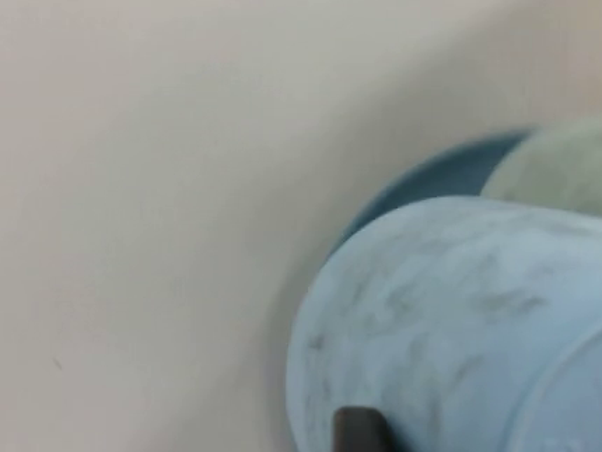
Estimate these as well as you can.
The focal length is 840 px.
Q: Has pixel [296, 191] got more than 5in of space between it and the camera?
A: Yep.
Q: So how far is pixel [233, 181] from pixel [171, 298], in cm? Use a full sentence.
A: A string stretched from pixel [233, 181] to pixel [171, 298] would measure 5.3cm.
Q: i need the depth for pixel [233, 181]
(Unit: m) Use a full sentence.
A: Pixel [233, 181] lies at roughly 0.334m from the camera.
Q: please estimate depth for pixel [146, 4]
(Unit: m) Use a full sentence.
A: The range from the camera to pixel [146, 4] is 0.337m.
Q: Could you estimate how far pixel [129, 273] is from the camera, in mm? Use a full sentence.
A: The depth of pixel [129, 273] is 331mm.
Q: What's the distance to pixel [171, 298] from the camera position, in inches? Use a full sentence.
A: Relative to the camera, pixel [171, 298] sits at a depth of 13.0in.
